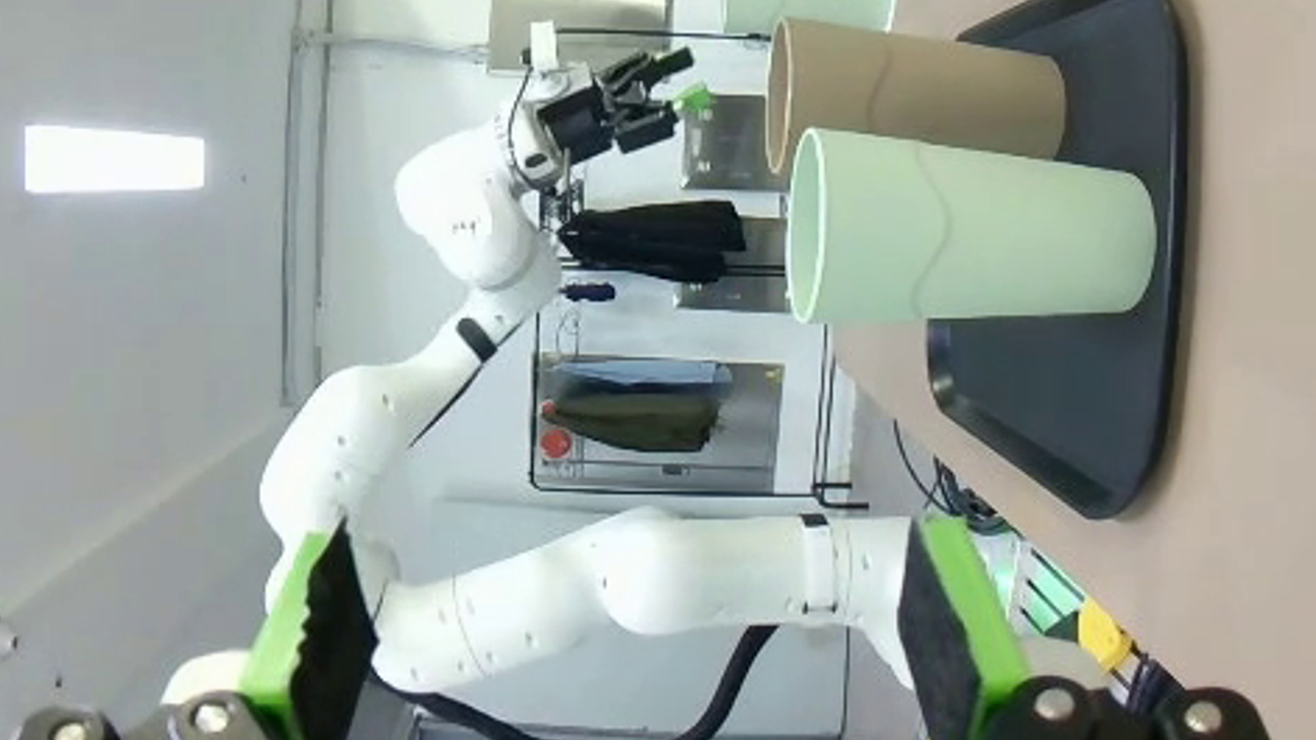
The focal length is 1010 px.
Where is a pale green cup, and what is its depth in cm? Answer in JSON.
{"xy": [906, 233], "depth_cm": 40.1}
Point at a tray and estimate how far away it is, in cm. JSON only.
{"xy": [1068, 395], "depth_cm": 48.9}
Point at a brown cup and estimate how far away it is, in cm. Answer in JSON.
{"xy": [839, 79], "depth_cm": 50.1}
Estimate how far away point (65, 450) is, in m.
2.494
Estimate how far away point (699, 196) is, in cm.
431.3
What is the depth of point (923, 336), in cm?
78.4
